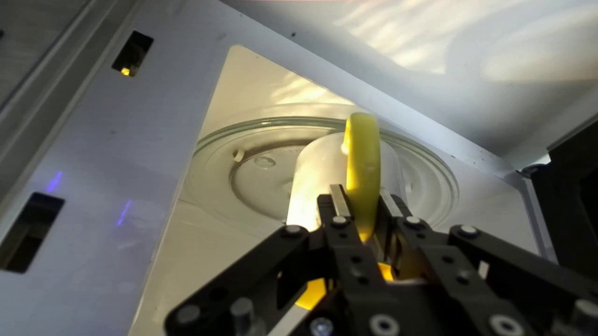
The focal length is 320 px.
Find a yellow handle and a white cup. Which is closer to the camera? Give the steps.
Yellow handle: pixel (364, 159), depth ~ 15.6 cm
White cup: pixel (312, 177), depth ~ 19.6 cm
Comparison: 15.6 < 19.6
Answer: yellow handle
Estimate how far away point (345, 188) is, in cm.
17.5
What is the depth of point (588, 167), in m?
0.245
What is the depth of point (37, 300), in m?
0.099
